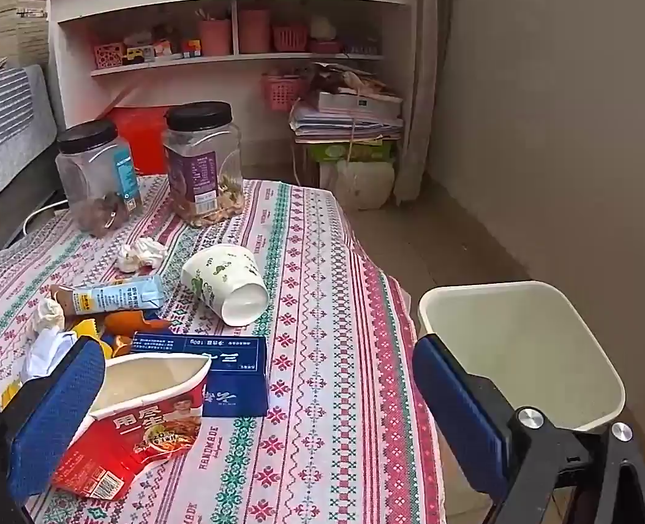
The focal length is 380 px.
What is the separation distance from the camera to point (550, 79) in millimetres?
617

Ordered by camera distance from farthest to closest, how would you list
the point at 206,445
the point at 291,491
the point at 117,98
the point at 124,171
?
1. the point at 117,98
2. the point at 124,171
3. the point at 206,445
4. the point at 291,491

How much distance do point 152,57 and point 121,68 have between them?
10.9cm

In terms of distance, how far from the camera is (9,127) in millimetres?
751

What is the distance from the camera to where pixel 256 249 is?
485mm

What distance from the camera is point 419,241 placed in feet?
3.38

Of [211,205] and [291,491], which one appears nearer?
[291,491]

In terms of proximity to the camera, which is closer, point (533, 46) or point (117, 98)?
point (533, 46)

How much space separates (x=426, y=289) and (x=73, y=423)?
33.42 inches

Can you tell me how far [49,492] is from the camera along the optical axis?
0.642 feet

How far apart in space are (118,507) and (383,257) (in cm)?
83.8

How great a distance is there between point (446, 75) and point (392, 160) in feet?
1.05

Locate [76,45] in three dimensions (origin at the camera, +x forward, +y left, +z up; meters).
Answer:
(0.789, 0.697, 0.633)

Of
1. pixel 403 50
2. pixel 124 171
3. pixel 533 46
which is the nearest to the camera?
pixel 124 171

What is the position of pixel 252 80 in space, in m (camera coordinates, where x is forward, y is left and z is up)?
(1.250, 0.240, 0.663)

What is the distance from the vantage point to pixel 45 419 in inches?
2.47

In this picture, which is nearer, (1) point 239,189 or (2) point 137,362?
(2) point 137,362

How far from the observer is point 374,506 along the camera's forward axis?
0.23m

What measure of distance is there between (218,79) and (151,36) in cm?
30.9

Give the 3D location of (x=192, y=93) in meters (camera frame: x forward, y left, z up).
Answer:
(1.215, 0.461, 0.614)

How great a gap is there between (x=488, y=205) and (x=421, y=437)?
777mm

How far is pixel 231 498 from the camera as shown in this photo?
0.754 ft

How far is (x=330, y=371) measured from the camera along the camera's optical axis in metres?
0.34
